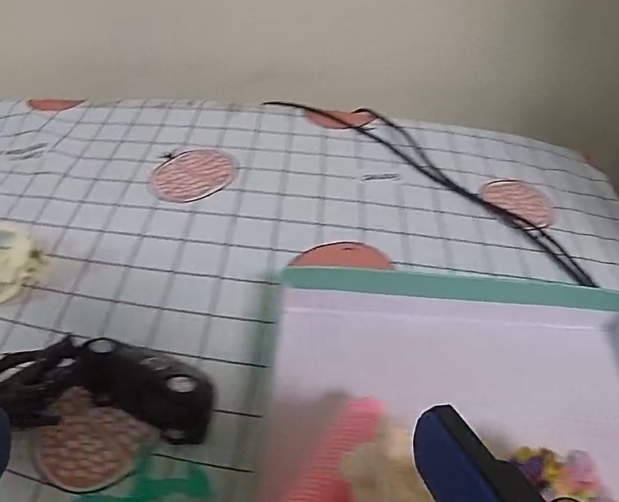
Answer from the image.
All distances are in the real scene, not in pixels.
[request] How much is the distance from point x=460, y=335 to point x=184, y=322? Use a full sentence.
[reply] The vector from point x=460, y=335 to point x=184, y=322 has a length of 15.2 centimeters.
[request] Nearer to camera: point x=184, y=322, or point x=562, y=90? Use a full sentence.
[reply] Out of point x=184, y=322 and point x=562, y=90, closest to the camera is point x=184, y=322.
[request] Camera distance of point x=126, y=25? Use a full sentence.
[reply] Point x=126, y=25 sits 43.2 centimeters from the camera.
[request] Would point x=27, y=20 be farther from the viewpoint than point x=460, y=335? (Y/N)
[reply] Y
